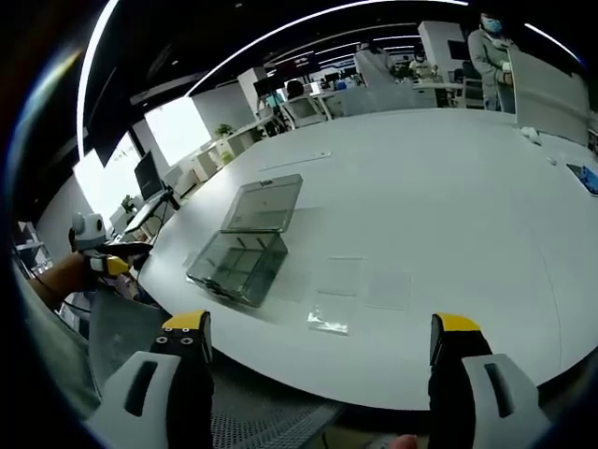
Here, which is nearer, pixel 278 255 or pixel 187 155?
pixel 278 255

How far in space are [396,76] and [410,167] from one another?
9.234 ft

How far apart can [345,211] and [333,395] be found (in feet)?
0.954

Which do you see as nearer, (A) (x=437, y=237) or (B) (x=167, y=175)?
(A) (x=437, y=237)

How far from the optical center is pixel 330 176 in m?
0.485

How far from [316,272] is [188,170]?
5004mm

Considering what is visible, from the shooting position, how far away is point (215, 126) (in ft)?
14.422

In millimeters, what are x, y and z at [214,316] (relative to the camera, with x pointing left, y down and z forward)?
(162, 143, 264)

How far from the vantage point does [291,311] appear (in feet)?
0.781

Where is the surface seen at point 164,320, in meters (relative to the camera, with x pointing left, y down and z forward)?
(0.313, 0.193, 0.287)

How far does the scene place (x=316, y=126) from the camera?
3.496 feet

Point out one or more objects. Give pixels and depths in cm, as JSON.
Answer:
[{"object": "fixture", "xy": [239, 264], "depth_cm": 33.9}]

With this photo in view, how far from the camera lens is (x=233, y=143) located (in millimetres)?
3542

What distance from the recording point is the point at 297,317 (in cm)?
22.8

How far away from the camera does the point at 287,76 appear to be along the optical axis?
2.308m

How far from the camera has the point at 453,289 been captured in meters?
0.179

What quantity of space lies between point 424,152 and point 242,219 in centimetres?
47.2

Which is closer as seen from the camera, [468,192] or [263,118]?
[468,192]
